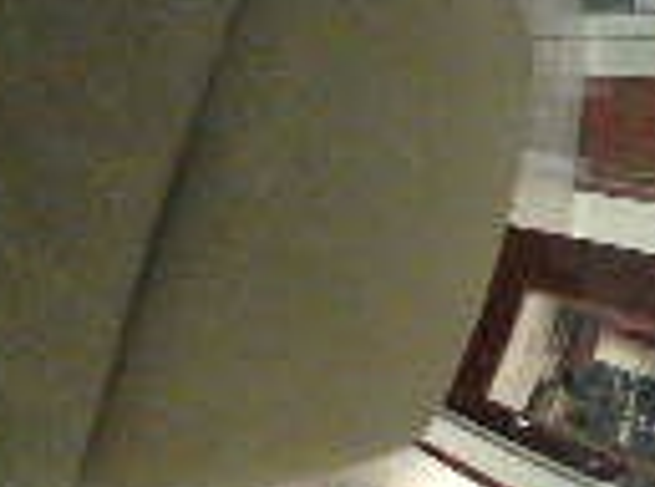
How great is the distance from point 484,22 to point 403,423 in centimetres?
53.2

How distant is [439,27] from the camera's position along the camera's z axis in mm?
360

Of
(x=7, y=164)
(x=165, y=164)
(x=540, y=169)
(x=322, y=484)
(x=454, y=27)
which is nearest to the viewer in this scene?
(x=7, y=164)

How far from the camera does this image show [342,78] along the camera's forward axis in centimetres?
26.6

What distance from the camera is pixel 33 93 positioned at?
12.4 cm

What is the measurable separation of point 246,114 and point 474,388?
58.67 inches

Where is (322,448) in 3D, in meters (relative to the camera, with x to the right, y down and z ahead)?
(0.004, 0.209, 0.369)

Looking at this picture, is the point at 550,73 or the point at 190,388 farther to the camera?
the point at 550,73

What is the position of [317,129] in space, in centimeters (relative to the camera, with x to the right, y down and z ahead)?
(-0.5, -7.8, 25.8)

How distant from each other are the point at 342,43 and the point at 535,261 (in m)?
1.541

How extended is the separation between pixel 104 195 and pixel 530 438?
1.521 meters

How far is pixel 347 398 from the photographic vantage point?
0.372 meters

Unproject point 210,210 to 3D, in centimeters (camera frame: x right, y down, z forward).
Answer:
(-6.5, -1.9, 20.9)

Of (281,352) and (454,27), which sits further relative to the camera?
(454,27)

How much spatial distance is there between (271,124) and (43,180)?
13.7cm

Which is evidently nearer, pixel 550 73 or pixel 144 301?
pixel 144 301

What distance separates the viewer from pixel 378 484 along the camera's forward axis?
5.129ft

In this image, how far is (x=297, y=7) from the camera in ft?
0.733

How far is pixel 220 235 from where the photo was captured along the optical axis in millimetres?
218

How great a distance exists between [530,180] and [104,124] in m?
1.823

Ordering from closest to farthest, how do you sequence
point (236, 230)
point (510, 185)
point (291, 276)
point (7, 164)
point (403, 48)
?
point (7, 164) → point (236, 230) → point (291, 276) → point (403, 48) → point (510, 185)

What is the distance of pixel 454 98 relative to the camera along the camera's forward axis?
403 millimetres

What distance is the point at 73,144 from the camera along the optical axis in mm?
144
